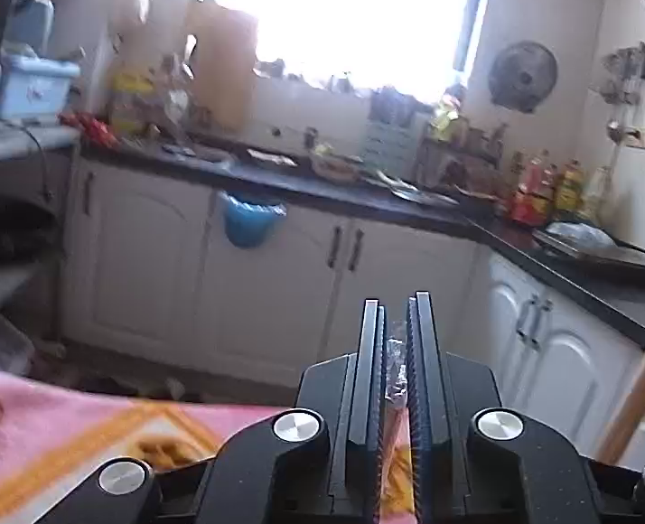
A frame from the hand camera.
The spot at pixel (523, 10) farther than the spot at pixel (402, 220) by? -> 38cm.
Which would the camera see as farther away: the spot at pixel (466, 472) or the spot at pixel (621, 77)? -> The spot at pixel (621, 77).
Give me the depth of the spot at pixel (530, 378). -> 128cm.
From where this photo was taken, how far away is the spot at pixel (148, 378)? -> 171cm.
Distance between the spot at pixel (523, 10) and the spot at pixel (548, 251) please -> 122cm.
